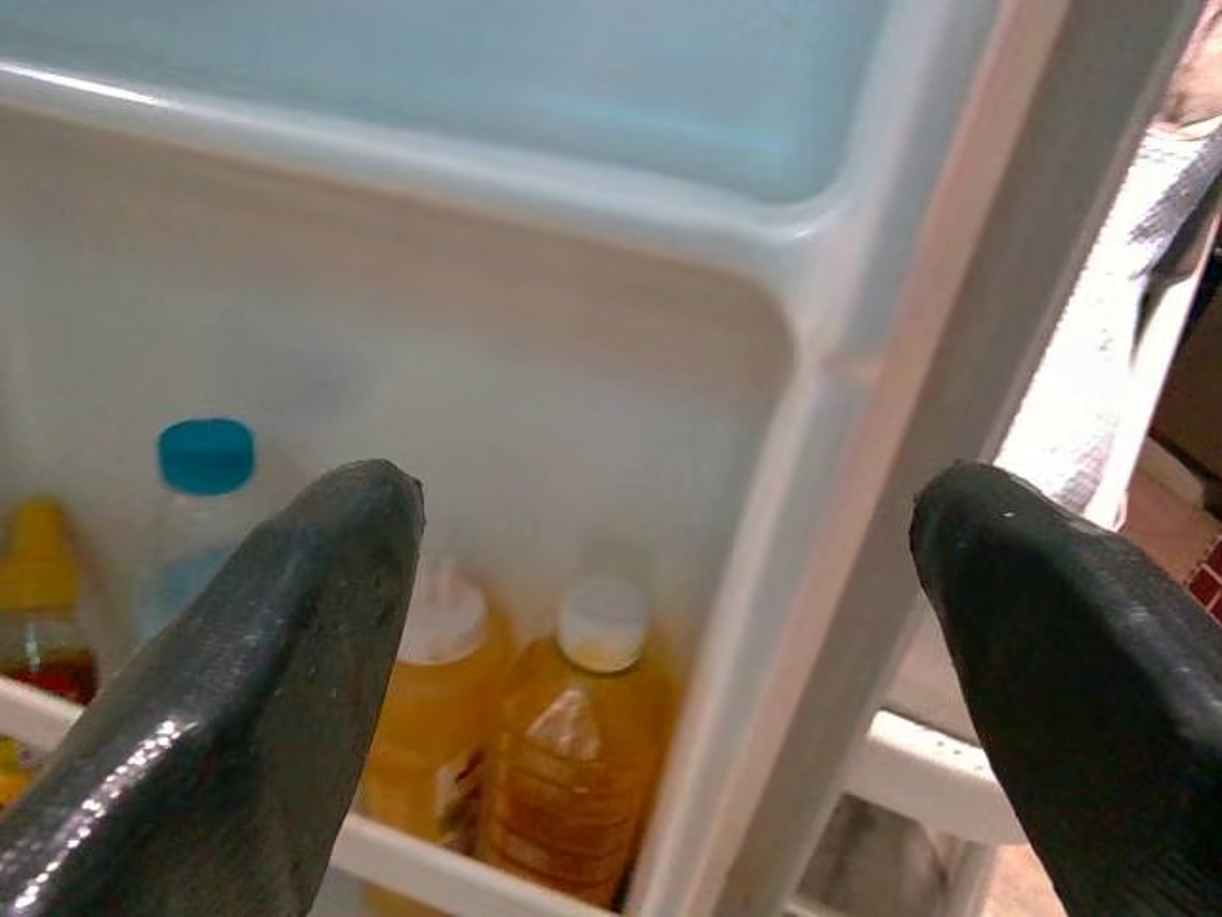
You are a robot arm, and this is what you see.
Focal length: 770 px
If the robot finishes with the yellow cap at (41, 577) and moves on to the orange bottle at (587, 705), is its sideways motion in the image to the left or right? right
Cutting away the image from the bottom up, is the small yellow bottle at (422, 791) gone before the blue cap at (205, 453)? yes
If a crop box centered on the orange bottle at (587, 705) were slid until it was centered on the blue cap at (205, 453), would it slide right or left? left
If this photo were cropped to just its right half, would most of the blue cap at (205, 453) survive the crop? no
